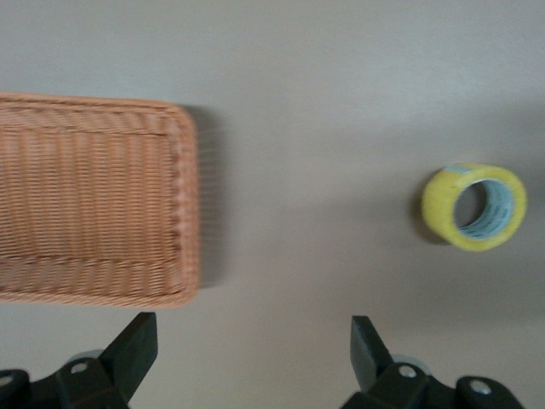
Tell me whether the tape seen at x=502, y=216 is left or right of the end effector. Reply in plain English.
The tape seen at x=502, y=216 is positioned to the gripper's right.
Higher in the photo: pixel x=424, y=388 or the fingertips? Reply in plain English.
In the photo, the fingertips appear higher than pixel x=424, y=388.
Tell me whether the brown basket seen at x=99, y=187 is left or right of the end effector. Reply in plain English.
The brown basket seen at x=99, y=187 is positioned to the gripper's left.
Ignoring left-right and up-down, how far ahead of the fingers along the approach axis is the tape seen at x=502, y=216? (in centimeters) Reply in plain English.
The axial distance from the jaws to the tape seen at x=502, y=216 is 26.1 cm.
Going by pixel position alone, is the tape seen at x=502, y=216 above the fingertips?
Yes.
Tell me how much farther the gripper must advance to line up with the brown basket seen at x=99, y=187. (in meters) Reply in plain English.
The fingertips would draw even with the brown basket seen at x=99, y=187 after a forward move of 0.267 m.
